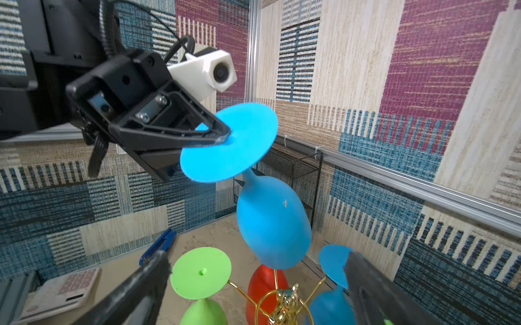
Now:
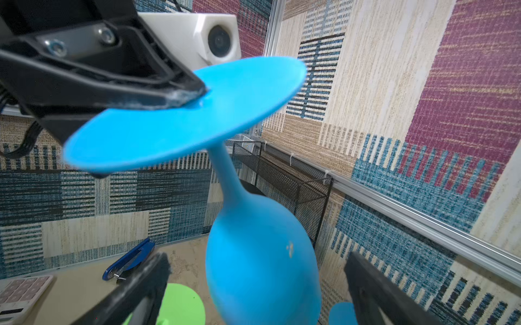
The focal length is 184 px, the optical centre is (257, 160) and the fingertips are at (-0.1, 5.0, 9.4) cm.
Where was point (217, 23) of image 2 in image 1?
[219, 62]
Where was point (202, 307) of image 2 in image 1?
[228, 258]
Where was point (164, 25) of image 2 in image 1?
[182, 73]
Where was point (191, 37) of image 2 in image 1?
[201, 74]
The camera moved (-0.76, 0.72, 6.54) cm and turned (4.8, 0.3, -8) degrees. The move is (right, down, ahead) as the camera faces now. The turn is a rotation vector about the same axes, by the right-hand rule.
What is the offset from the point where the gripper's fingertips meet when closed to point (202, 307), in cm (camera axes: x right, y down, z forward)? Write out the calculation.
Match in image 1: (228, 258)
Lens distortion: small
Without the rotation = (228, 258) rotated by (-4.8, -0.3, 8) degrees = (210, 273)
Parallax in y = 273 − 307 = -34 px
Pixels from centre = 273 − 160 = 113 px
Depth = (focal length × move down − pixels from centre × move ahead) ÷ parallax = (184 × 0.72 − 113 × 6.54) ÷ (-34) = (132.48 − 739.02) ÷ (-34) = -606.54 ÷ (-34) = 17.8 cm
Right of the camera ≈ -5.4 cm
Down from the camera ≈ 13.4 cm
Offset = (right, down, depth) − fingertips = (-5.4, 13.4, 17.8) − (-0.1, 5.0, 9.4) = (-5.3, 8.4, 8.4) cm
Would the fingertips close on that exact spot? no
